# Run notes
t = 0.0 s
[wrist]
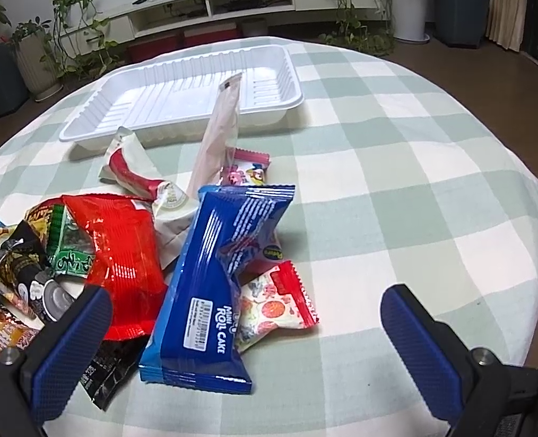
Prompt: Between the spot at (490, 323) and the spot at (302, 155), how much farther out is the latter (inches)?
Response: 4.9 inches

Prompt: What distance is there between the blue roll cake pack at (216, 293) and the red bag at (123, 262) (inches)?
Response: 2.1 inches

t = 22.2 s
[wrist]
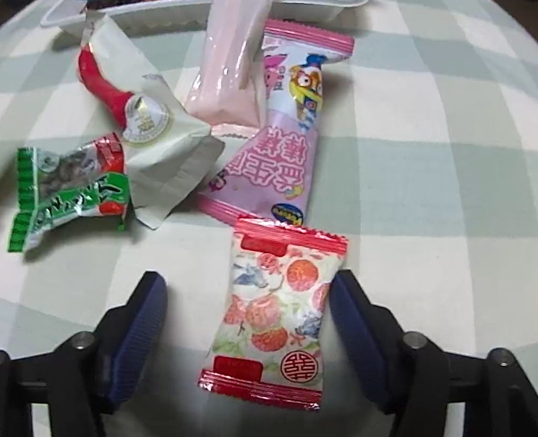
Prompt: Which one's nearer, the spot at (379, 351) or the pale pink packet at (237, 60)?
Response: the spot at (379, 351)

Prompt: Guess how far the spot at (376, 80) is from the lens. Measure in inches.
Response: 6.7 inches

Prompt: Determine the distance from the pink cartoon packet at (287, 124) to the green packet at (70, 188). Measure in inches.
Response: 4.2 inches

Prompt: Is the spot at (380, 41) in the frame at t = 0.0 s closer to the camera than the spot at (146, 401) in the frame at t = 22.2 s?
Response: no

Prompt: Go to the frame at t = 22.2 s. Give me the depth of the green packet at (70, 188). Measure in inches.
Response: 5.3 inches

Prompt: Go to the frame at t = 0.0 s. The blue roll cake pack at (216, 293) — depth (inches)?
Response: 5.9 inches

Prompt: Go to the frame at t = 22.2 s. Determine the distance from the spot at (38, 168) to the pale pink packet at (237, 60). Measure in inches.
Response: 4.6 inches

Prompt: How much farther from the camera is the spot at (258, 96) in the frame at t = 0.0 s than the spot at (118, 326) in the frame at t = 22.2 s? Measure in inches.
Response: 11.0 inches

